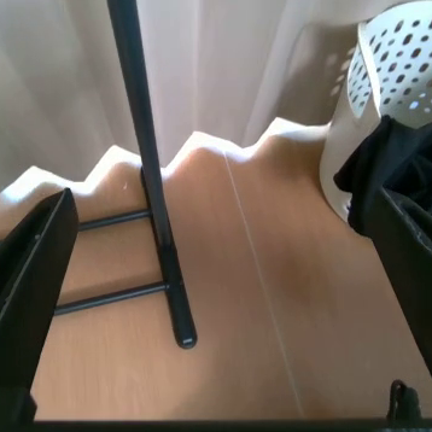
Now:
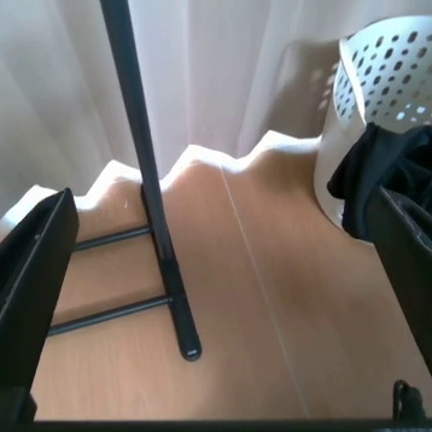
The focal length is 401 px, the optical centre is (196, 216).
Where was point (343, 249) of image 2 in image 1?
[345, 241]
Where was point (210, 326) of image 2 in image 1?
[207, 315]
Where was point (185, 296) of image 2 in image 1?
[182, 283]
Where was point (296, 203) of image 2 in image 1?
[300, 192]
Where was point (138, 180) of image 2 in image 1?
[138, 165]
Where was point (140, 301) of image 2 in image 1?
[137, 286]
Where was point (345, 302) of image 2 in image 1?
[345, 296]
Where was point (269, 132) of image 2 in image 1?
[277, 118]
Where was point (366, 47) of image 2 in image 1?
[384, 32]
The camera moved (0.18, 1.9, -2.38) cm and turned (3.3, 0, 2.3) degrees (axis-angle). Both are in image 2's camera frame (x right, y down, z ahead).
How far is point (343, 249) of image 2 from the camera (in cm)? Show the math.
In image 1: (345, 241)
Lens distortion: small
Corrected for the turn = (345, 241) rotated by (-3.3, 0, -2.3) degrees = (347, 258)
Shift in y = 258 − 249 = 9 px, too small to triangulate
Depth ≈ 88.5 cm
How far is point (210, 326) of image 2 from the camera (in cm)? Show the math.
In image 1: (207, 315)
Lens distortion: small
Corrected for the turn = (207, 315) rotated by (-3.3, 0, -2.3) degrees = (212, 339)
Shift in y = 339 − 326 = 13 px
Pixels from centre = 339 − 216 = 123 px
Depth = (focal length × move down − pixels from centre × move ahead) ÷ shift = (401 × 1.9 − 123 × (-2.38)) ÷ 13 = (761.9 − (-292.74)) ÷ 13 = 1054.64 ÷ 13 = 81.1 cm
